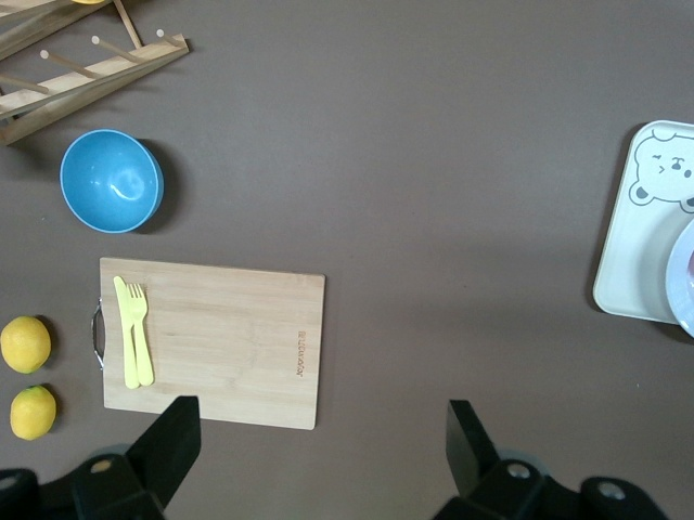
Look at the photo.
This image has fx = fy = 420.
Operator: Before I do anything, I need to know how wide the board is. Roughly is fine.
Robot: 32 centimeters.
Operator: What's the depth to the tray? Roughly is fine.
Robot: 58 centimeters.
